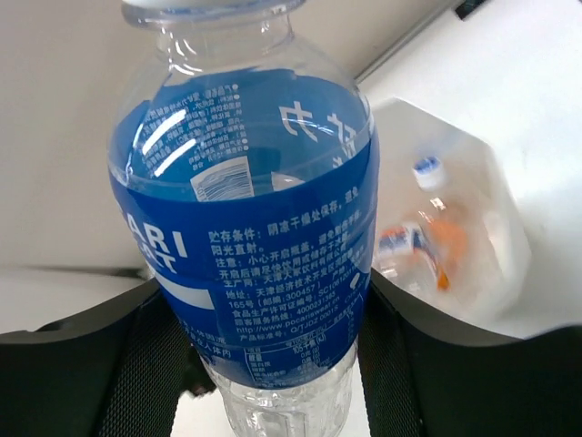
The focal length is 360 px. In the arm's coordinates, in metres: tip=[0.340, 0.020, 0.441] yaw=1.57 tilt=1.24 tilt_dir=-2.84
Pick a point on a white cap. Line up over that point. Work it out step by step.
White cap: pixel (429, 170)
Where the gripper would land: (502, 296)
Error right in the picture ≈ -0.017 m
Error up in the picture ≈ 0.122 m
Picture right, in the arm's axes = (cos(yaw), sin(yaw)) = (cos(1.57), sin(1.57)) = (0.001, 1.000)
Picture up, in the arm's axes = (-sin(yaw), cos(yaw)) = (-1.000, 0.001)
Move = error right × picture right + error up × picture up = -0.017 × (0.001, 1.000) + 0.122 × (-1.000, 0.001) = (-0.122, -0.017) m
New position = tip + move = (0.340, 0.020) + (-0.122, -0.017) = (0.218, 0.003) m
Distance to move = √((-0.122)² + (-0.017)²) = 0.123 m
Lined up before moving (within 0.02 m)? 0.123 ≥ 0.02, so no
